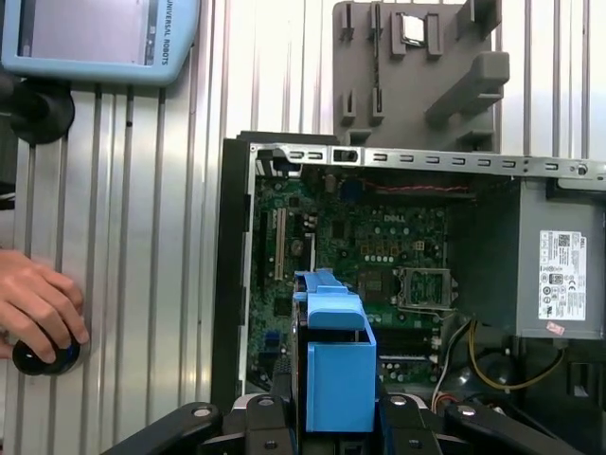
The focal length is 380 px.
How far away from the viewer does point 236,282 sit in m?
0.301

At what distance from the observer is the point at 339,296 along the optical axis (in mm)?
129

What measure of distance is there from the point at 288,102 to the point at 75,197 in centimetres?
29.7

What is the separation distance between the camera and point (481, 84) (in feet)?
1.176

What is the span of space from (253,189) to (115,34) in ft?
1.009

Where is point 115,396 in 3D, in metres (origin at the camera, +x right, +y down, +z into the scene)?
(-0.233, 0.206, 0.466)

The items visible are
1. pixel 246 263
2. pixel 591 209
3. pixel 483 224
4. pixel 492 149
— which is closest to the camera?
pixel 246 263

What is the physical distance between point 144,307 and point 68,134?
242mm

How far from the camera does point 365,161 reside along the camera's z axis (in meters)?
0.308

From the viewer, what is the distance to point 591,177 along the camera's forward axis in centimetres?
31.6

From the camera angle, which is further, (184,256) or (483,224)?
(184,256)

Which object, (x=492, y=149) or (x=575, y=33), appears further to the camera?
(x=575, y=33)

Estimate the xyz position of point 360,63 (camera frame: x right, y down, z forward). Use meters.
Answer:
(0.076, -0.217, 0.481)

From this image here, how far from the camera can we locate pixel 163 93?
0.482 metres

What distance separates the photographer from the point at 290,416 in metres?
0.110

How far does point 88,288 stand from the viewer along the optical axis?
0.470 metres

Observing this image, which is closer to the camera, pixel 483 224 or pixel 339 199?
pixel 483 224

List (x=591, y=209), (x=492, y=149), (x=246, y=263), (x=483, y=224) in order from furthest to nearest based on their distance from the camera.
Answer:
(x=492, y=149) > (x=483, y=224) > (x=591, y=209) > (x=246, y=263)

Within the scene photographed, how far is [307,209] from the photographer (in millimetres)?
461

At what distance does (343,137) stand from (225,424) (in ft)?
1.345

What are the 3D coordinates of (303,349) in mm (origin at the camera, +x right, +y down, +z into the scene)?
(1, 36, 115)

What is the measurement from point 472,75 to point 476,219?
0.146m

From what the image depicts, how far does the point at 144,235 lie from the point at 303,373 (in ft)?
1.353
